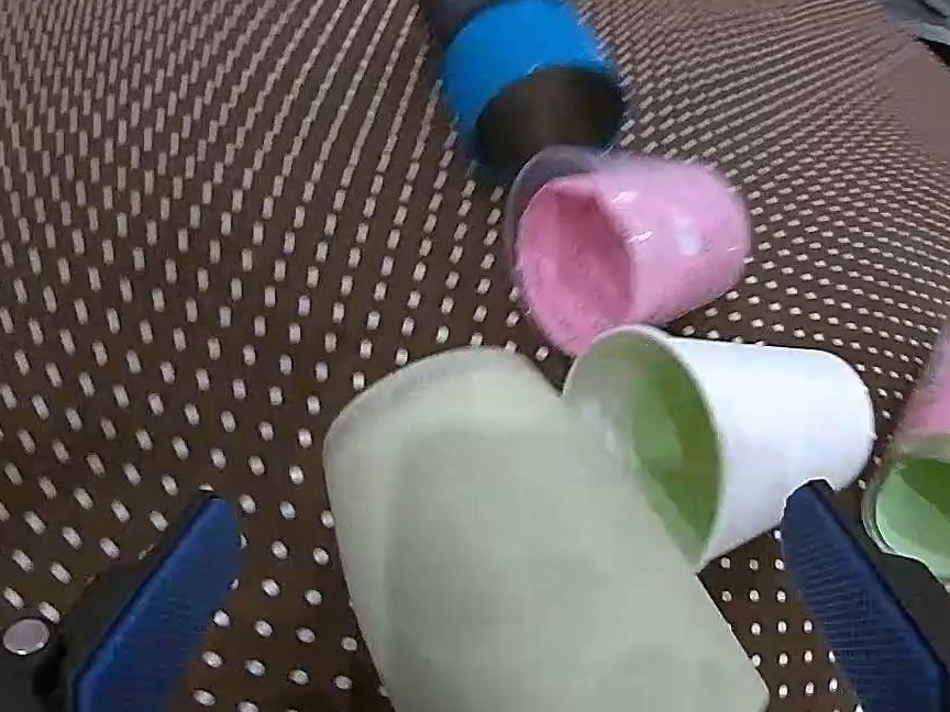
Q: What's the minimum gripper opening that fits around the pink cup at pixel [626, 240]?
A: The real-world width of the pink cup at pixel [626, 240] is close to 56 mm.
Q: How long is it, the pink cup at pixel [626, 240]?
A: The true length of the pink cup at pixel [626, 240], not its pixel size, is 85 mm.
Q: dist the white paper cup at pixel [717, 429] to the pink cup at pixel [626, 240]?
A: The white paper cup at pixel [717, 429] and the pink cup at pixel [626, 240] sit about 70 mm from each other.
